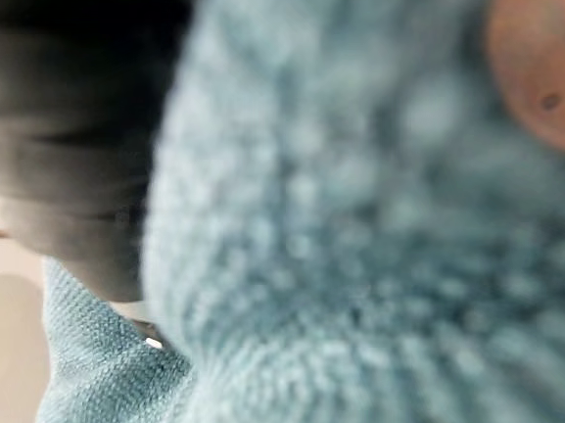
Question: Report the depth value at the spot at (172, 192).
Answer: 6 centimetres

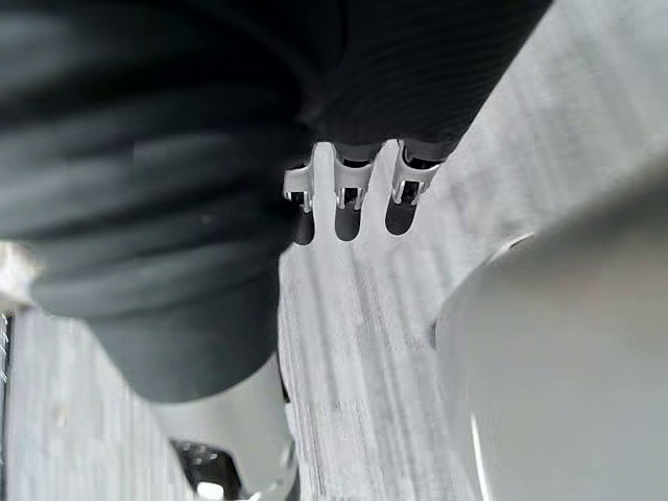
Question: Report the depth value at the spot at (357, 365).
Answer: 66 centimetres

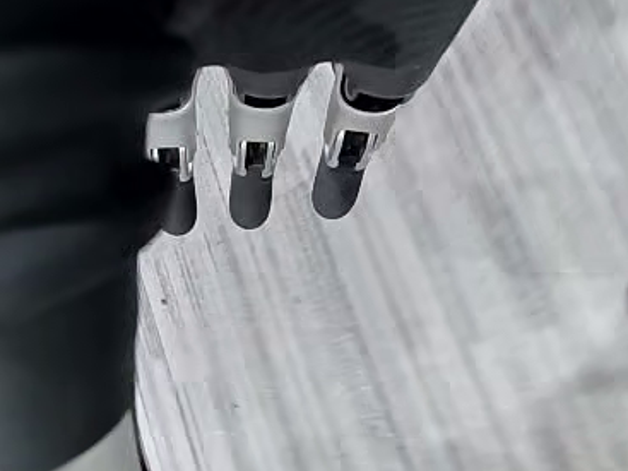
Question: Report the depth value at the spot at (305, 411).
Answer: 67 centimetres

